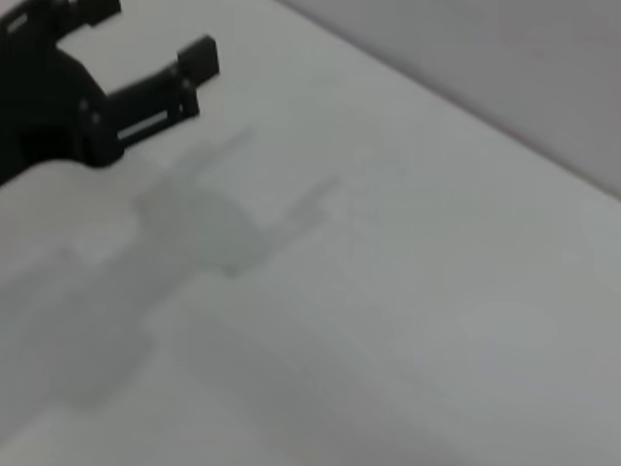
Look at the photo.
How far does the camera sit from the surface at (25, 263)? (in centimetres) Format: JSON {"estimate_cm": 56.4}
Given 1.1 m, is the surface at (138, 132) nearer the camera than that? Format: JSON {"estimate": true}
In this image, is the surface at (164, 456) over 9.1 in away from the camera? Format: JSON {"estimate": true}
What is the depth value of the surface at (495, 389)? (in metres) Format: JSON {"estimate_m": 0.467}
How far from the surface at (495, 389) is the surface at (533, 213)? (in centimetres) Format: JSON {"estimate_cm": 11.4}
